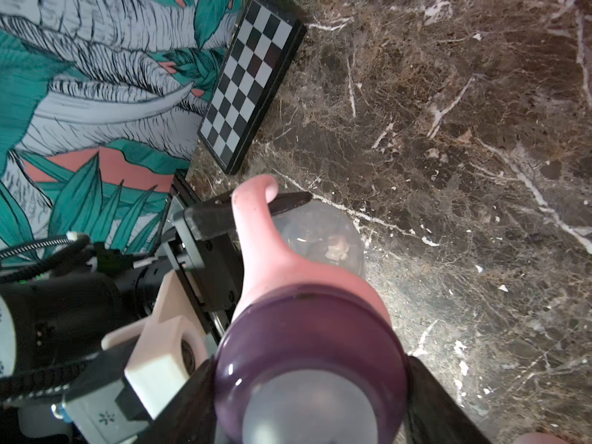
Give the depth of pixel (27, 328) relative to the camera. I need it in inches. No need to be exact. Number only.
6
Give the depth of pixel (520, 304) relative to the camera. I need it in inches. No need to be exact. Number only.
10
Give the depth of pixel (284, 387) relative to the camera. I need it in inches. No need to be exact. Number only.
3
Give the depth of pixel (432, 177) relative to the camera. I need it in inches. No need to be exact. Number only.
12
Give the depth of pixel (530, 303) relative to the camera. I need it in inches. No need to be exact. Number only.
10
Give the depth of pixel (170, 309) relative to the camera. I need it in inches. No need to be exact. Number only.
6
